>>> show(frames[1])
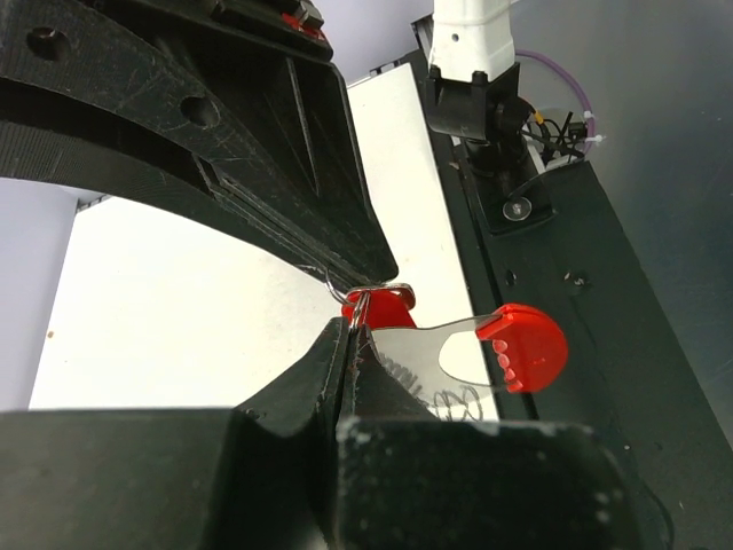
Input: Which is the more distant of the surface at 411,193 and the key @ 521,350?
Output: The surface at 411,193.
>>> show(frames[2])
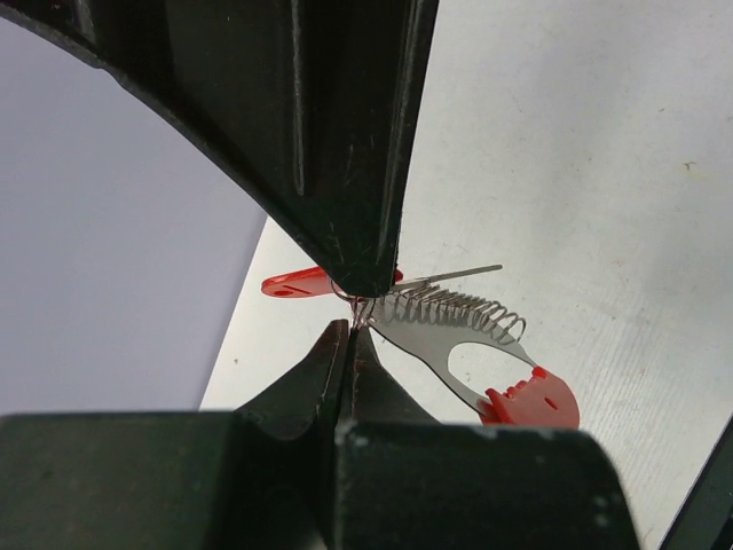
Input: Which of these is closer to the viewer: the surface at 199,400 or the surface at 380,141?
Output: The surface at 380,141.
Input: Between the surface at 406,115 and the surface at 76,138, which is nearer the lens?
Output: The surface at 406,115.
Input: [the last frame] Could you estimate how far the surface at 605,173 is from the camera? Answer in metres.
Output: About 0.440 m.
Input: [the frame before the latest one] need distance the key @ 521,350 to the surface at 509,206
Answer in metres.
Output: About 0.366 m.
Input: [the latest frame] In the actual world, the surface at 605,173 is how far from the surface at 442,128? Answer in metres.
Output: About 0.217 m.
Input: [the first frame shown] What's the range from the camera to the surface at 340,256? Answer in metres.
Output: About 0.150 m.
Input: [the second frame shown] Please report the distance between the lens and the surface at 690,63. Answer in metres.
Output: About 0.405 m.
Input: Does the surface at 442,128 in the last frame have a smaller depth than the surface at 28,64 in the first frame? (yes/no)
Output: No.
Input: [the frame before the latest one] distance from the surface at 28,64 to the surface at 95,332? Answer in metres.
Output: About 0.717 m.
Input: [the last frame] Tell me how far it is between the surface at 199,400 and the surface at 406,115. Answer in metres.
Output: About 0.889 m.
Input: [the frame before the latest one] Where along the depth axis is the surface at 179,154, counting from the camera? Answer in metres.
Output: About 0.134 m.
